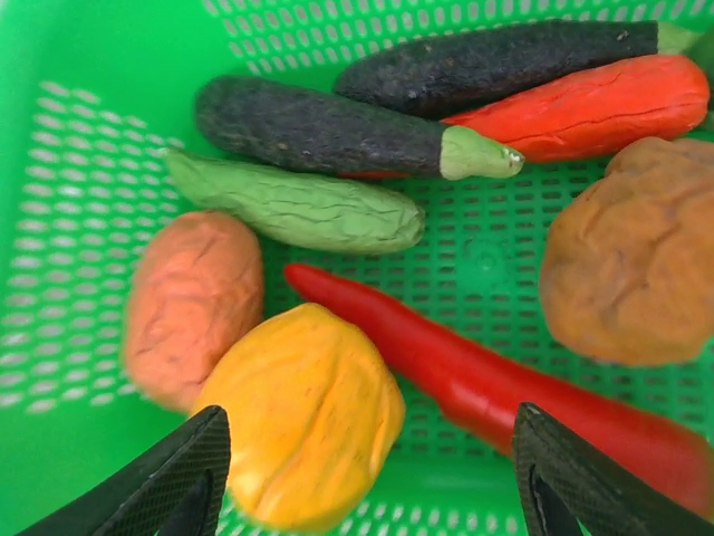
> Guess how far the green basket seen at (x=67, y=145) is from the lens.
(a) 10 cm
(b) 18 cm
b
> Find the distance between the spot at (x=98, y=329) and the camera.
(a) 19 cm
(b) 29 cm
a
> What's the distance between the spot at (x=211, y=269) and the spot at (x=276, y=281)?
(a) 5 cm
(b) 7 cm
a
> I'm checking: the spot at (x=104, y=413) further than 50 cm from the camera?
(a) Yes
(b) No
b
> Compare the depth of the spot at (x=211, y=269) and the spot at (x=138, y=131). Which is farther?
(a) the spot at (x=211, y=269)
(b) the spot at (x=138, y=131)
b
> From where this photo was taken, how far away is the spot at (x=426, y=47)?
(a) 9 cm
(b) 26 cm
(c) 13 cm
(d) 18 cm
d
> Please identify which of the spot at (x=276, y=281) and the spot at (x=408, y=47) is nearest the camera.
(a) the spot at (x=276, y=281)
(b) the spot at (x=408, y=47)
b
